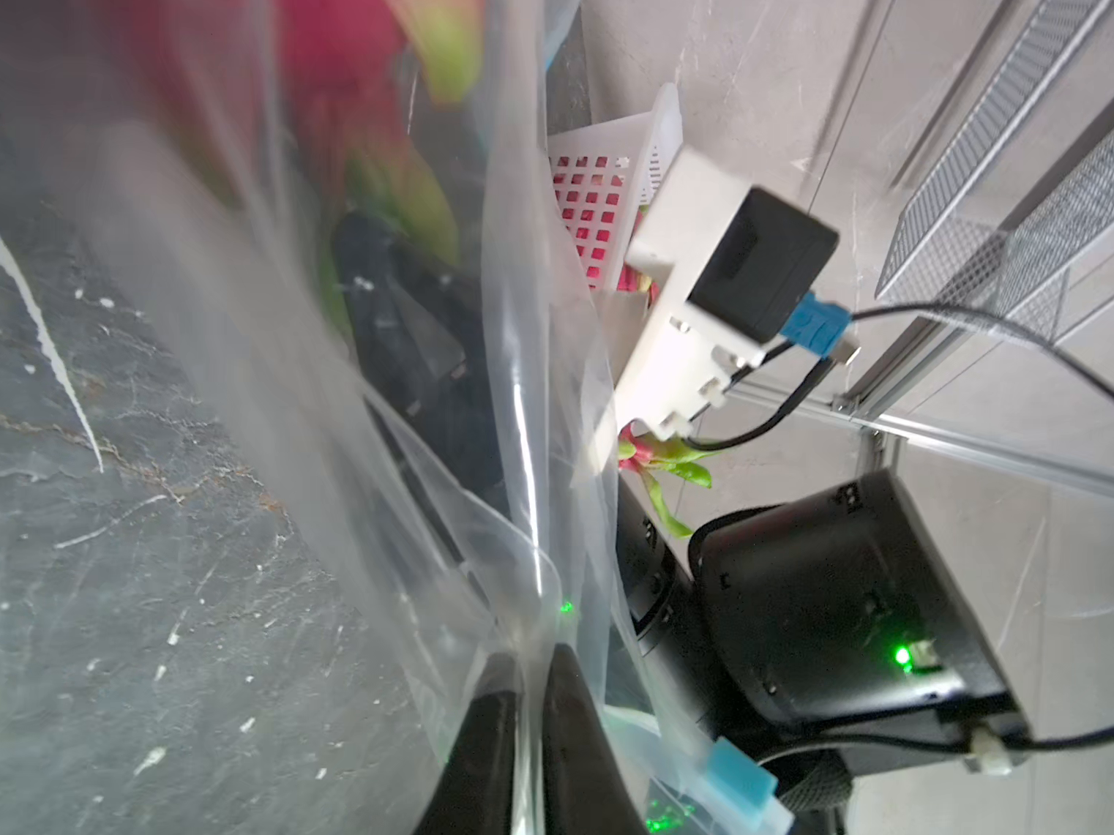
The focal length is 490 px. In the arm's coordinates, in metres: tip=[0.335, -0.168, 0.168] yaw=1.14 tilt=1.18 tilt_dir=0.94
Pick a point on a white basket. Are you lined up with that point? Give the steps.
White basket: pixel (612, 159)
Spot straight below the gripper: (39, 458)
Gap right in the picture ≈ 0.272 m
Gap up in the picture ≈ 0.027 m
Picture right, in the arm's axes = (cos(yaw), sin(yaw)) = (cos(1.14), sin(1.14)) = (0.418, 0.909)
Picture up, in the arm's axes = (-sin(yaw), cos(yaw)) = (-0.909, 0.418)
Move = gap right * picture right + gap up * picture up = 0.272 * (0.418, 0.909) + 0.027 * (-0.909, 0.418) = (0.089, 0.259) m
New position = tip + move = (0.335, -0.168) + (0.089, 0.259) = (0.424, 0.091) m
Length of the move = sqrt(0.089^2 + 0.259^2) = 0.274 m
Lined up (within 0.02 m)? 0.274 >= 0.02, so no
